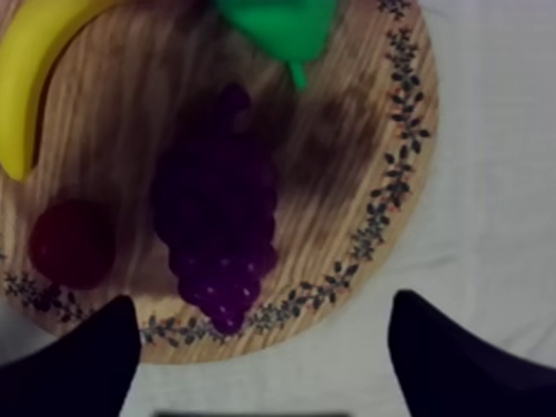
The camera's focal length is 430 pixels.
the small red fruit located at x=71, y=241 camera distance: 0.19 m
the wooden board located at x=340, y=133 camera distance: 0.24 m
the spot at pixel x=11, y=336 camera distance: 0.23 m
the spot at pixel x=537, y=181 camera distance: 0.29 m
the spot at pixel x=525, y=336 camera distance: 0.34 m
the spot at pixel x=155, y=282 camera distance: 0.24 m
